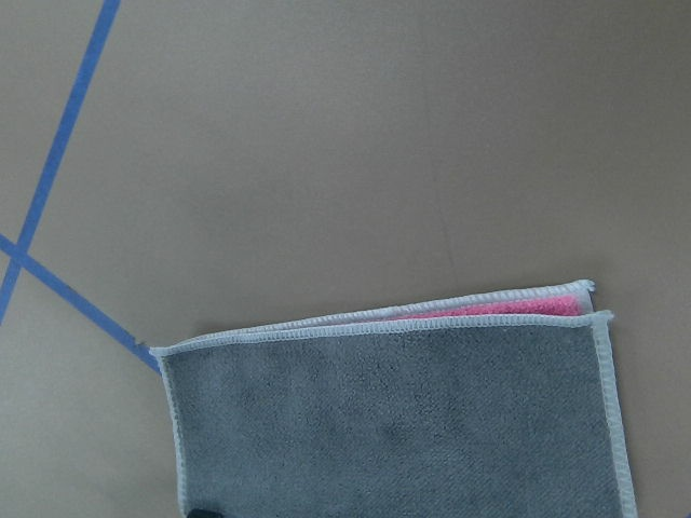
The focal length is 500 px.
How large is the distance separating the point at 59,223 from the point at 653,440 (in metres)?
0.354

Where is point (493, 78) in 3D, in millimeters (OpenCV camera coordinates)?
(69, -83, 232)

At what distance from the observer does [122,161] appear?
295 mm

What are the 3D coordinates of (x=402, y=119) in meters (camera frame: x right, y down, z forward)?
(0.028, -0.068, 0.246)

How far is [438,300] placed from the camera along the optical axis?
0.251m

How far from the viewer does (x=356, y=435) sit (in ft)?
0.870

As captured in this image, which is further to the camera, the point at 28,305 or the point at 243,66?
the point at 28,305

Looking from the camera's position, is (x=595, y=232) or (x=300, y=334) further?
(x=300, y=334)

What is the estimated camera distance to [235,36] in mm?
264

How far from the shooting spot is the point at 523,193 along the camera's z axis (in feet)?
0.774

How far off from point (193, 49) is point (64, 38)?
0.088 metres

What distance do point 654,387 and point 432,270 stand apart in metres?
0.116

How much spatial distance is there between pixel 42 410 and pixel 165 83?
24.0cm

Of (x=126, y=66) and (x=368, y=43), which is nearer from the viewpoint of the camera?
(x=368, y=43)

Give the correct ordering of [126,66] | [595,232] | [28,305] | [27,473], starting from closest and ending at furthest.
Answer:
[595,232] → [126,66] → [28,305] → [27,473]

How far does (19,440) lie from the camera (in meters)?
0.355

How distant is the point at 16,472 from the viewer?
0.362 m

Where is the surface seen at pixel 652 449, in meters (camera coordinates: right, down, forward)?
(0.146, 0.091, 0.235)

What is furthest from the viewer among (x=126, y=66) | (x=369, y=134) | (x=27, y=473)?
(x=27, y=473)

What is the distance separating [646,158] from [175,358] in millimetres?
268

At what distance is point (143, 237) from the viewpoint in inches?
11.75

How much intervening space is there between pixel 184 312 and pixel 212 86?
13.1 centimetres

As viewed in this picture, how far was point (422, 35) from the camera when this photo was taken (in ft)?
0.779
